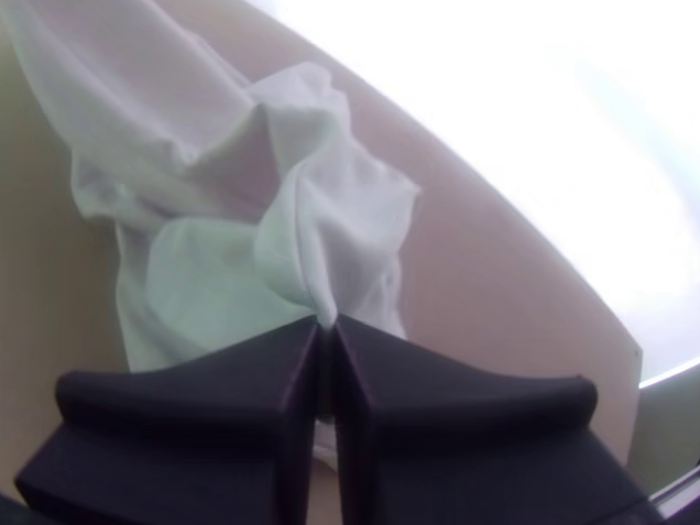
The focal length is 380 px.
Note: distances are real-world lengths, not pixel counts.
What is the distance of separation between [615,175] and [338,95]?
1.521 feet

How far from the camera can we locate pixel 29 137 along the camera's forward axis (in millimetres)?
222

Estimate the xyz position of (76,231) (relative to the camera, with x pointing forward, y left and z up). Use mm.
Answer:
(213, 190, 17)

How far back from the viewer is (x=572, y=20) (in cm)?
39.7

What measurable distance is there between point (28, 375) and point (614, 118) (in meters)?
0.726

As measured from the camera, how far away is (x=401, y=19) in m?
0.564

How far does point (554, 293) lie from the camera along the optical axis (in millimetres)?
374

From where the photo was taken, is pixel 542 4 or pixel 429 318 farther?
pixel 542 4

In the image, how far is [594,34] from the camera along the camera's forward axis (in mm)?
389

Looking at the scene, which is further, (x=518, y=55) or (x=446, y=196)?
(x=518, y=55)

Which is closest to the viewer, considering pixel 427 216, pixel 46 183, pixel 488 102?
pixel 46 183

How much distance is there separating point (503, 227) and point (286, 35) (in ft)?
1.170

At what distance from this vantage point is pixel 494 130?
593mm

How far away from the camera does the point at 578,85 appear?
45.4cm

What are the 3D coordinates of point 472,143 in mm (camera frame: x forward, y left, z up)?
(635, -224, 210)

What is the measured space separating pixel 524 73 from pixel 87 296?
2.050 ft

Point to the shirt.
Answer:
[208,269]

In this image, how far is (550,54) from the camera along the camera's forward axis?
0.452 metres
